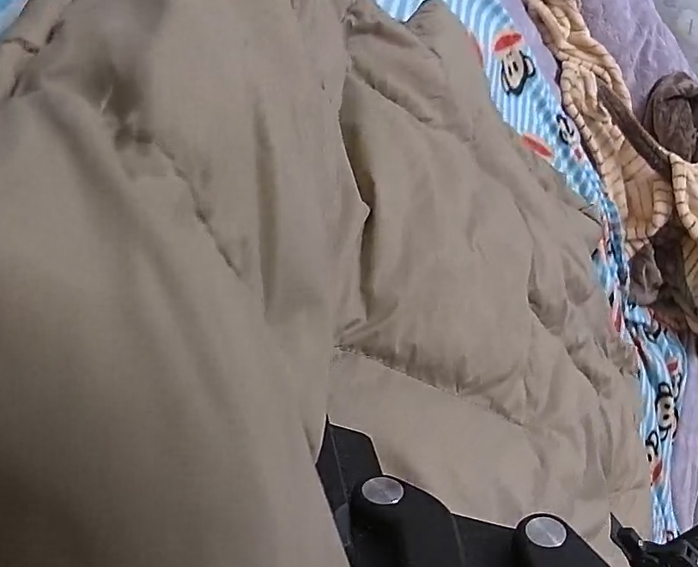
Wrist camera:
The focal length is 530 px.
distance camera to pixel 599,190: 27.5 in
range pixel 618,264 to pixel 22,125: 32.2 in
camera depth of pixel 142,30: 3.7 in
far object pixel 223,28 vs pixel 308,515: pixel 223,28
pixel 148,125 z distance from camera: 3.5 in
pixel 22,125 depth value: 3.0 in
